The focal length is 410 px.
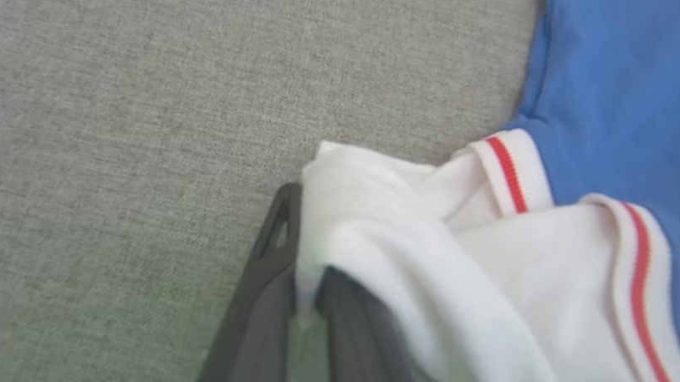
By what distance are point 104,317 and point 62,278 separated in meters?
0.015

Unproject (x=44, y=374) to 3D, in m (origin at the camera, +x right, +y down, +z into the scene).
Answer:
(-0.071, 0.044, 0.090)

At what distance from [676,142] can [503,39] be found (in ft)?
0.238

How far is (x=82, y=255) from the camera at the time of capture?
0.100m

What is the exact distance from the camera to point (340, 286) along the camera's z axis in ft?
0.247

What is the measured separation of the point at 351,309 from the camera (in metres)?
0.071

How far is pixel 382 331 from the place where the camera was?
67 mm

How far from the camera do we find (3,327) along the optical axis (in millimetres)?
91

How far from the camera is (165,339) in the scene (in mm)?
99

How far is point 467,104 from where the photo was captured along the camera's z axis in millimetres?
143

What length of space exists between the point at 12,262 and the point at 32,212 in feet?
0.045

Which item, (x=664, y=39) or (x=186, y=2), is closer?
(x=186, y=2)

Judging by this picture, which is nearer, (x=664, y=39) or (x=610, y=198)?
(x=610, y=198)

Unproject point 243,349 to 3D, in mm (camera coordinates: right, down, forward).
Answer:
(-14, 24, 61)

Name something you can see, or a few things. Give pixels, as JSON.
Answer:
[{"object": "white sleeve", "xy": [408, 248]}]

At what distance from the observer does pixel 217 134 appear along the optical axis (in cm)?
11.8

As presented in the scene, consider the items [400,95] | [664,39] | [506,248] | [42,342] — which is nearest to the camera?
[42,342]

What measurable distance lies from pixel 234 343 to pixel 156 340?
49mm
